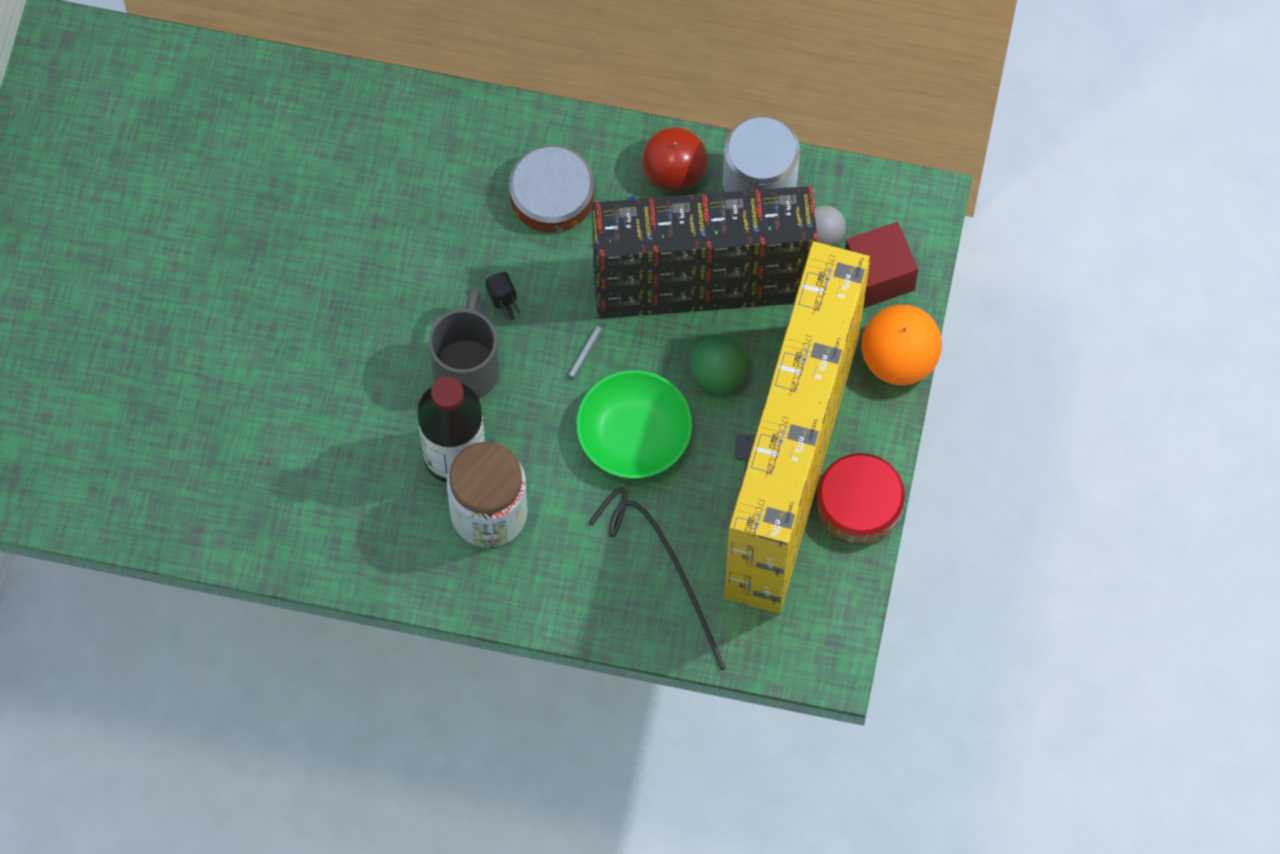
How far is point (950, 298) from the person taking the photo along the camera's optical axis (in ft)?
15.36

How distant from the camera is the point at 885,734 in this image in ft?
14.74

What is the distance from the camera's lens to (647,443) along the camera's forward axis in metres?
3.93

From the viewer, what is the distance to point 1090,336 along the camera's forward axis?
4664 mm

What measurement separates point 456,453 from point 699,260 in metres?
0.30

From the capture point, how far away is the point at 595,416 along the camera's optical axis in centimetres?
393.5

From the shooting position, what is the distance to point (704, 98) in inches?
179.86

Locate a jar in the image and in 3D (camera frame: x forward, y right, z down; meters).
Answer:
(487, 494), at (3.802, -0.145, 0.064)

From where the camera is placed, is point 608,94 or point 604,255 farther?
point 608,94

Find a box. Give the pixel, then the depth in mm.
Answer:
[795, 427], 3718 mm

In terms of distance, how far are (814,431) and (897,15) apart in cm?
72.5

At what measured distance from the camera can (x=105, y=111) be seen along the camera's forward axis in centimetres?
406.1

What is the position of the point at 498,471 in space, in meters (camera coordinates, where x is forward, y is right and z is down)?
(3.810, -0.135, 0.042)

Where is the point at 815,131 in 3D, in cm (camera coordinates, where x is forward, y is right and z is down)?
(458.8, 20.2, -33.9)

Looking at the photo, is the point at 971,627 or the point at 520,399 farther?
the point at 971,627

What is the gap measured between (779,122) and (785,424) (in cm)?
37.0

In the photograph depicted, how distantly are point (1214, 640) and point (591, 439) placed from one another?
37.61 inches

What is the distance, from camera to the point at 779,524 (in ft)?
12.09
